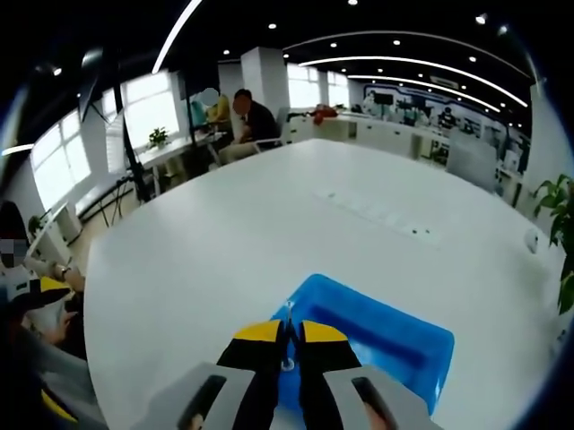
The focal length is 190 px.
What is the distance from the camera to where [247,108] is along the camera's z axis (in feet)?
5.182

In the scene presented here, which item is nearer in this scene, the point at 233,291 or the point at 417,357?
the point at 417,357

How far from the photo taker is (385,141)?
6.688 feet

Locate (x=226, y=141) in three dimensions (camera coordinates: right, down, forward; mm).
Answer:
(-794, -1112, 2112)

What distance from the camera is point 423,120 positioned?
10.899 ft

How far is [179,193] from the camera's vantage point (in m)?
0.533

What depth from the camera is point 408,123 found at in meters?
3.688

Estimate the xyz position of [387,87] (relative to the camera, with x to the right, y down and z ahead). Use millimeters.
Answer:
(2903, -4231, 3889)

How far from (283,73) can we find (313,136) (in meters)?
2.053

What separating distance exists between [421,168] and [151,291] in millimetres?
889

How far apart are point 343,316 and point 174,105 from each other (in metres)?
4.647

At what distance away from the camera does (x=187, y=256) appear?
0.969ft

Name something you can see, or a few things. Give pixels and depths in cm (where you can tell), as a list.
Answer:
- container [386, 336]: 15.8 cm
- tweezers [290, 331]

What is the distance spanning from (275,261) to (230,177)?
1.331ft

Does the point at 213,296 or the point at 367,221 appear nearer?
the point at 213,296

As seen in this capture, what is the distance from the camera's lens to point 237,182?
0.540m

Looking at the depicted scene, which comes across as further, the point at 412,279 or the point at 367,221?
the point at 367,221

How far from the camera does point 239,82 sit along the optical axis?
11.306ft
